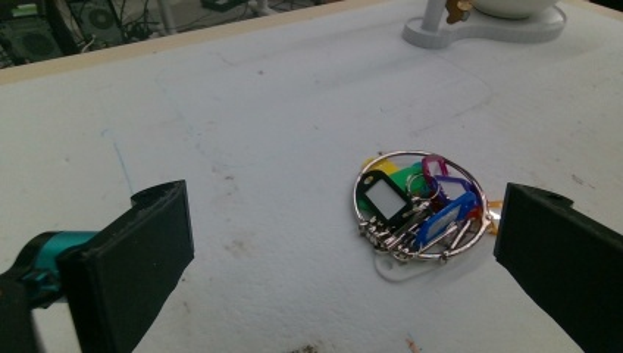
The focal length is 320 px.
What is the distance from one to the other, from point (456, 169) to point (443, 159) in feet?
0.06

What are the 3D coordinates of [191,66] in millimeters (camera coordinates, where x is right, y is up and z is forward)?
(-124, 113, 328)

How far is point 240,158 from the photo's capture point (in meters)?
0.24

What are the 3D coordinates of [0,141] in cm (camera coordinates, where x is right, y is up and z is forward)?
(-23.9, 2.6, 24.3)

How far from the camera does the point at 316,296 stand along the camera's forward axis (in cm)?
17.2

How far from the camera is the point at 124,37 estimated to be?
140.5 centimetres

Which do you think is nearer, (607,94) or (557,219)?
(557,219)

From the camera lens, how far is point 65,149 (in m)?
0.24

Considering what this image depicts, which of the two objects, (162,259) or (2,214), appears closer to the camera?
(162,259)

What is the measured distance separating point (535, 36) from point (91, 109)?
0.50m

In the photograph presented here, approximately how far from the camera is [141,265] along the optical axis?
0.07m

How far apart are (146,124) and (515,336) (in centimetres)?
28.9

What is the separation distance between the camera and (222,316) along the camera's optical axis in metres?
0.16

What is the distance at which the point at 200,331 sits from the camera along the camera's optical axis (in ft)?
0.52

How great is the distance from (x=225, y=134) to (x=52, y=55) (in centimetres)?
133.6

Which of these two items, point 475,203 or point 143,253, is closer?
point 143,253

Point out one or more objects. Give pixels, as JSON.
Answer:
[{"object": "metal ring", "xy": [416, 203]}]

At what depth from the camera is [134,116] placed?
0.883 ft
